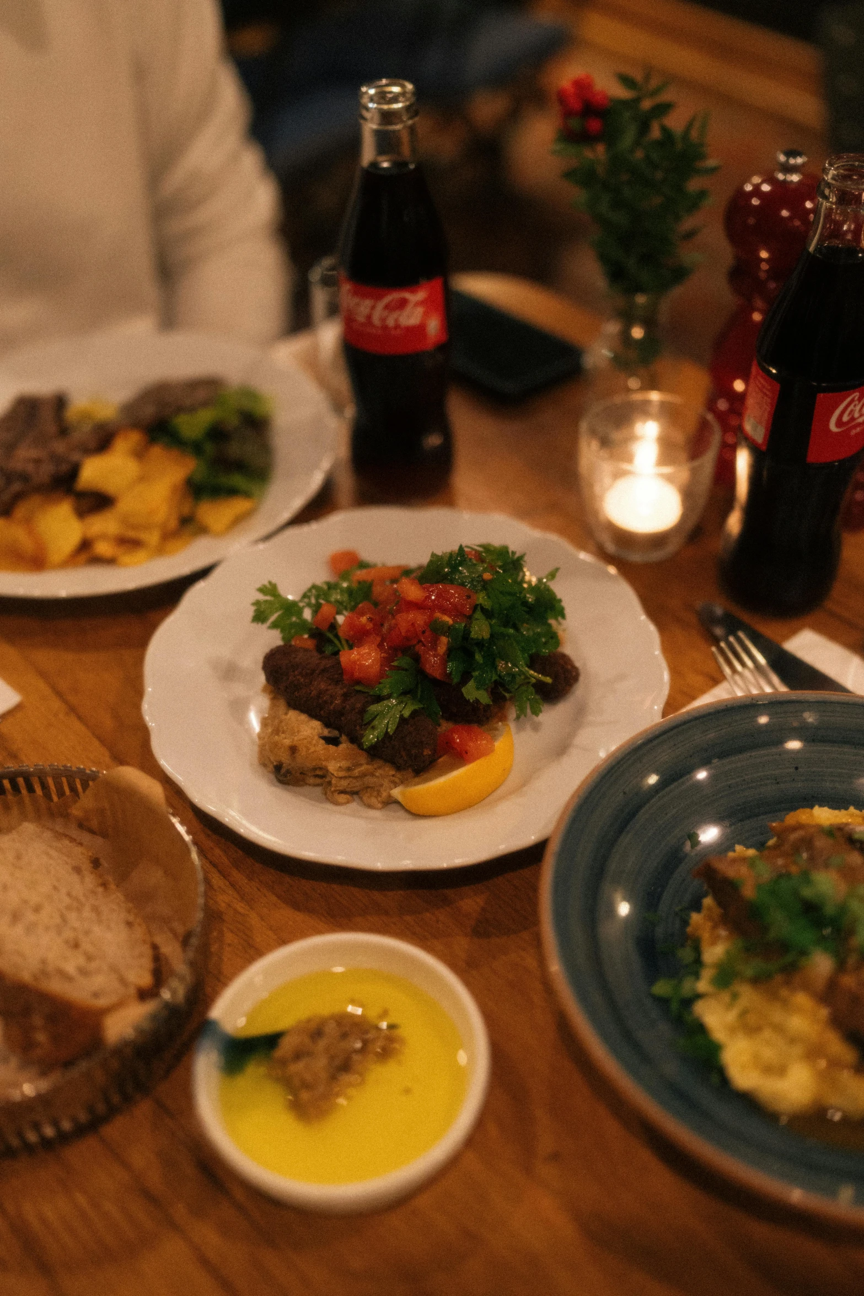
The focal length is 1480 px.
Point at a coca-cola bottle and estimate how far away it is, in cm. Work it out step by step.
Pixel: (394, 302)
Edges: (386, 80), (409, 489)
Apparent size = sqrt((409 - 386)**2 + (489 - 80)**2) = 410 px
Actual size ~ 21.4 cm
Distance from the camera = focal length * actual size / apparent size = 1480 * 21.4 / 410 = 77.2 cm
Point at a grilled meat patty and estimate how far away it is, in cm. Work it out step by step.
Pixel: (345, 705)
Edges: (264, 656), (433, 760)
Apparent size = sqrt((433 - 264)**2 + (760 - 656)**2) = 198 px
Actual size ~ 8.5 cm
Distance from the camera = focal length * actual size / apparent size = 1480 * 8.5 / 198 = 63.5 cm
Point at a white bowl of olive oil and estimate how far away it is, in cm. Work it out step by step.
Pixel: (364, 1108)
Edges: (206, 1131), (478, 1015)
Apparent size = sqrt((478 - 206)**2 + (1131 - 1015)**2) = 296 px
Actual size ~ 10.5 cm
Distance from the camera = focal length * actual size / apparent size = 1480 * 10.5 / 296 = 52.5 cm
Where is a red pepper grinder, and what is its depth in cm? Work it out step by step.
Pixel: (755, 282)
Edges: (714, 478), (789, 149)
Apparent size = sqrt((789 - 714)**2 + (478 - 149)**2) = 337 px
Actual size ~ 16.9 cm
Distance from the camera = focal length * actual size / apparent size = 1480 * 16.9 / 337 = 74.2 cm
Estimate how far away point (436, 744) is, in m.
0.626
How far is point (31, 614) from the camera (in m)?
0.759
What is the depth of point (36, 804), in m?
0.603
